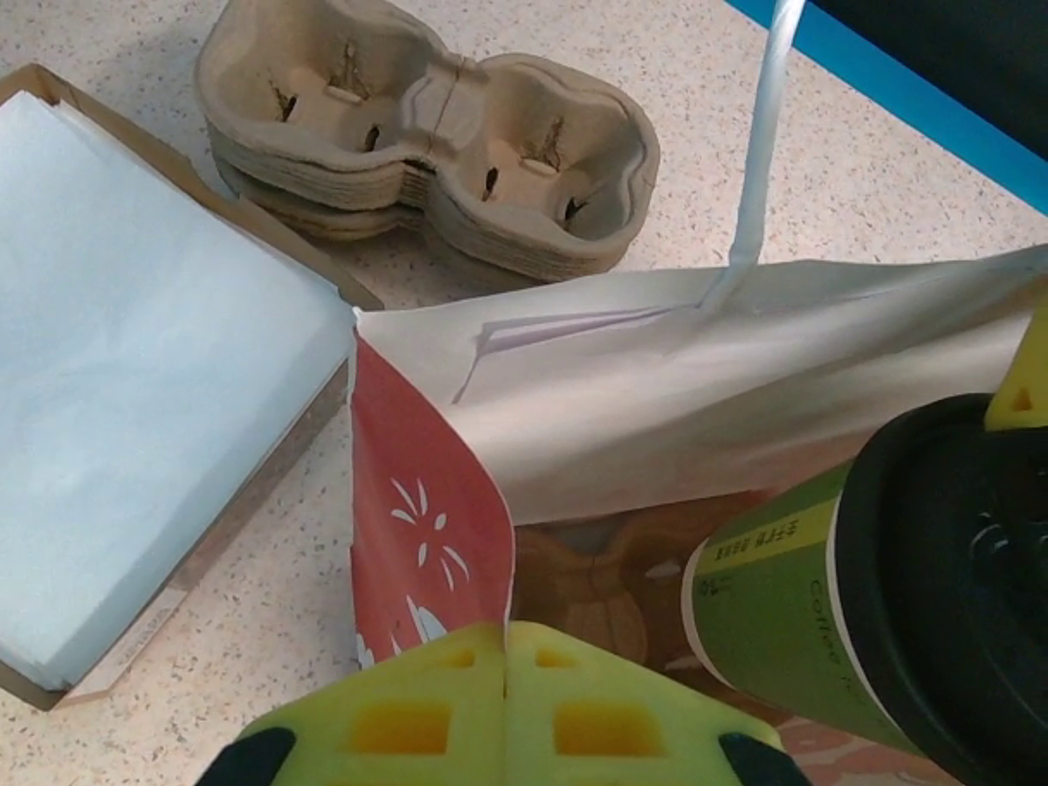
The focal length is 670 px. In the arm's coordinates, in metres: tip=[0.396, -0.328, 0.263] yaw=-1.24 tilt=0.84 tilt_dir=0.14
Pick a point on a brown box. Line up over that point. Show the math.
Brown box: pixel (35, 78)
Going straight down, the gripper lands at: (403, 656)
Offset right in the picture: about -0.196 m
Offset up in the picture: about 0.262 m
Picture right, in the arm's axes = (cos(yaw), sin(yaw)) = (cos(-1.24), sin(-1.24)) = (0.325, -0.946)
Picture up, in the arm's axes = (-sin(yaw), cos(yaw)) = (0.946, 0.325)
Move = offset right * picture right + offset up * picture up = -0.196 * (0.325, -0.946) + 0.262 * (0.946, 0.325) = (0.184, 0.271) m
Goal = tip + move = (0.396, -0.328) + (0.184, 0.271) = (0.580, -0.057) m
Distance to move = sqrt(0.184^2 + 0.271^2) = 0.328 m
Lined up before the move (within 0.02 m)? 0.328 >= 0.02, so no
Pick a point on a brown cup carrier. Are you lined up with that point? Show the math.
Brown cup carrier: pixel (361, 130)
Going straight down, the gripper lands at: (403, 656)
Offset right in the picture: about -0.039 m
Offset up in the picture: about 0.253 m
Picture right, in the arm's axes = (cos(yaw), sin(yaw)) = (cos(-1.24), sin(-1.24)) = (0.325, -0.946)
Picture up, in the arm's axes = (-sin(yaw), cos(yaw)) = (0.946, 0.325)
Move = offset right * picture right + offset up * picture up = -0.039 * (0.325, -0.946) + 0.253 * (0.946, 0.325) = (0.227, 0.119) m
Goal = tip + move = (0.396, -0.328) + (0.227, 0.119) = (0.623, -0.209) m
Distance to move = sqrt(0.227^2 + 0.119^2) = 0.256 m
Lined up (within 0.02 m)? 0.256 >= 0.02, so no
